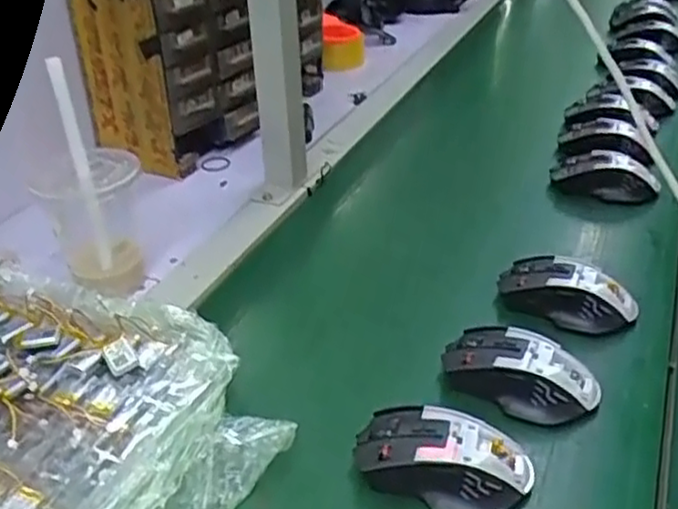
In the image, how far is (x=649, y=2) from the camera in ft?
4.297

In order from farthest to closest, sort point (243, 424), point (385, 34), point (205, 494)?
point (385, 34), point (243, 424), point (205, 494)

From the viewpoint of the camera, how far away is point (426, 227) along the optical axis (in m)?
1.009

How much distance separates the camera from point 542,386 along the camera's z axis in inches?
20.78

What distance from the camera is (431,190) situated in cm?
103.3

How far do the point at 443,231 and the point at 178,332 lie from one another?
20.85 inches

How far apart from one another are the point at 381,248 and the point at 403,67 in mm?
359

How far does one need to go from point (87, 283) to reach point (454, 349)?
33.2 cm

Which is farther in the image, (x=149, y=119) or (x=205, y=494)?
(x=149, y=119)

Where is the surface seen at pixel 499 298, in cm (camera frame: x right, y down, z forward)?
(14.5, 4.0, 65.0)

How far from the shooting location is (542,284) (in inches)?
24.75

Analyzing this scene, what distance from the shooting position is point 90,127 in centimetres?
91.7

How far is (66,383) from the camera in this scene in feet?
1.684

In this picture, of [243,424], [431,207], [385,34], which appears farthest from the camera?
[385,34]

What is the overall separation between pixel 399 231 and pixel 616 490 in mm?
555

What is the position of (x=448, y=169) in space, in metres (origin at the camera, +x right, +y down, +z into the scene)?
(0.158, -0.123, 1.042)

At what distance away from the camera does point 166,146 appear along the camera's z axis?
0.879 metres

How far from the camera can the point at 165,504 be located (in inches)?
16.71

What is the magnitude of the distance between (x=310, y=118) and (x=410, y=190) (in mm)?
175

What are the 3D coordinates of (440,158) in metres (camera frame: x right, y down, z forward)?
(0.149, -0.141, 1.057)

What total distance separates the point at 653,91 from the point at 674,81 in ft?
0.241

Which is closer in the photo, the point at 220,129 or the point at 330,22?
the point at 220,129

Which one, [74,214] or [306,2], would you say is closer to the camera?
[74,214]
